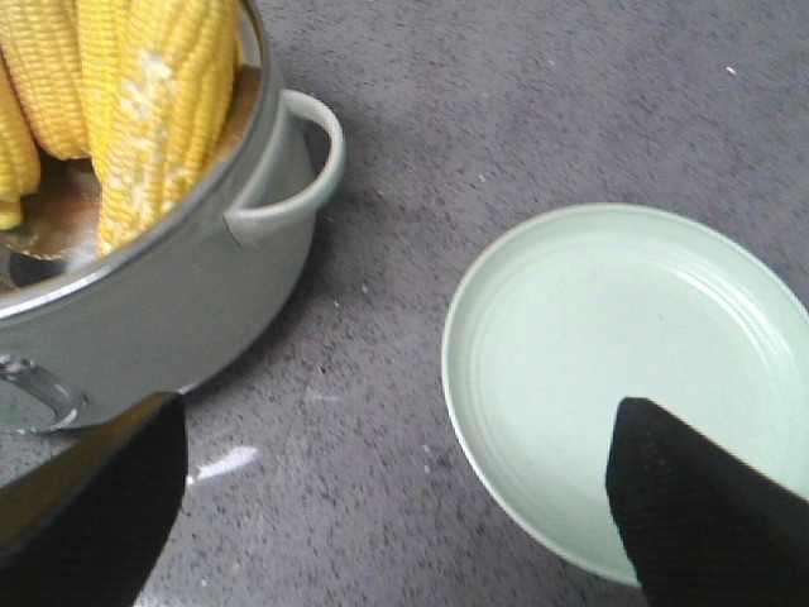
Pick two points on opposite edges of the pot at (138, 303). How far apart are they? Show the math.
True size ≈ 19.3 cm
Opposite edges: (36, 428), (310, 97)
Size in pixels = √((310 − 36)² + (428 − 97)²) = 430 px
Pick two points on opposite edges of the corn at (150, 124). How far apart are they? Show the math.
True size ≈ 4.4 cm
Opposite edges: (112, 117), (218, 137)
Size in pixels = √((218 − 112)² + (137 − 117)²) = 108 px
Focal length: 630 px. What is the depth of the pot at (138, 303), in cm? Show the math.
Depth = focal length × true size ÷ size in pixels = 630 × 19.3 ÷ 430 = 28.3 cm
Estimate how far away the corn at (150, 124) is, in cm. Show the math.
Depth = focal length × true size ÷ size in pixels = 630 × 4.4 ÷ 108 = 25.7 cm
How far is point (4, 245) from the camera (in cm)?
34.8
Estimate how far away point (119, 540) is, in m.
0.094
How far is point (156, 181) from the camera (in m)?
0.269
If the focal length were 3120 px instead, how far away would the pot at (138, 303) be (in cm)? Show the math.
Depth = focal length × true size ÷ size in pixels = 3120 × 19.3 ÷ 430 = 140.0 cm
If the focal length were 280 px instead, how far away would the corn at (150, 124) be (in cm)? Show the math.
Depth = focal length × true size ÷ size in pixels = 280 × 4.4 ÷ 108 = 11.4 cm
